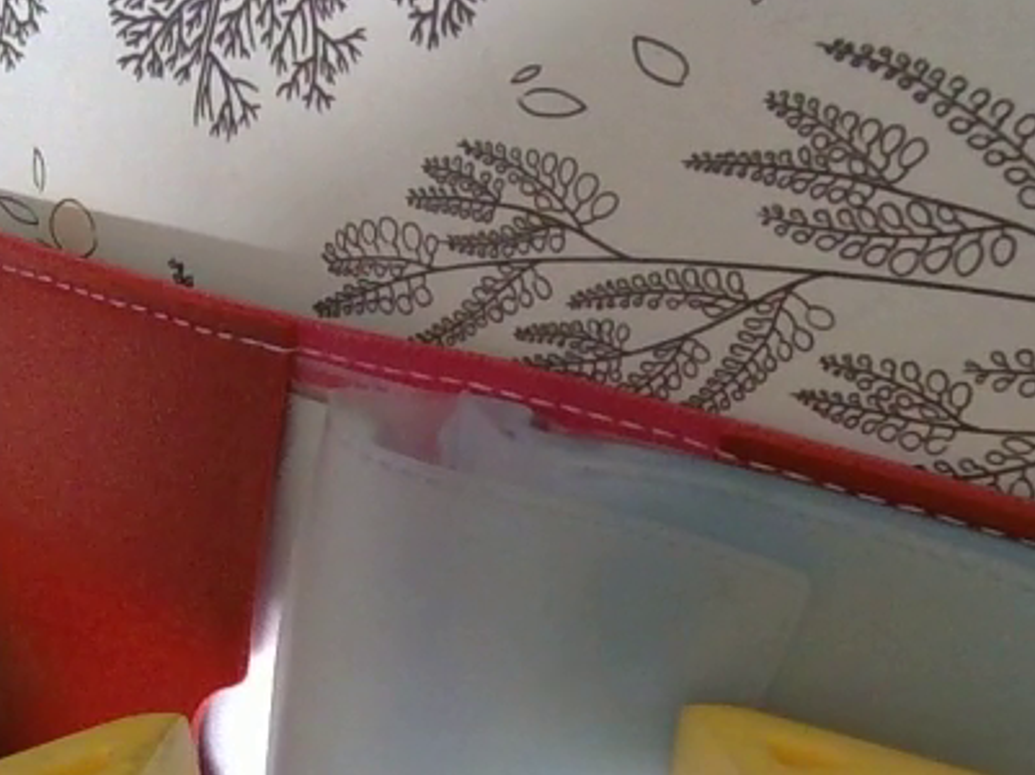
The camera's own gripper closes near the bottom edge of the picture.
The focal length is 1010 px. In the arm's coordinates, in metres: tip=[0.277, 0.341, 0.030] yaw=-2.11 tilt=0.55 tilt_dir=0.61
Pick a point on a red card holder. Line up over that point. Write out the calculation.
Red card holder: pixel (101, 404)
Spot straight below the gripper: (468, 719)
Error right in the image: about -0.048 m
Error up in the image: about 0.026 m
Image right, in the arm's axes = (cos(yaw), sin(yaw)) = (cos(-2.11), sin(-2.11)) = (-0.513, -0.858)
Image up, in the arm's axes = (-sin(yaw), cos(yaw)) = (0.858, -0.513)
Move = error right * image right + error up * image up = -0.048 * (-0.513, -0.858) + 0.026 * (0.858, -0.513) = (0.047, 0.028) m
Goal = tip + move = (0.277, 0.341) + (0.047, 0.028) = (0.324, 0.369) m
Distance to move = sqrt(0.047^2 + 0.028^2) = 0.055 m
Lined up to begin with (within 0.02 m)? 0.055 >= 0.02, so no
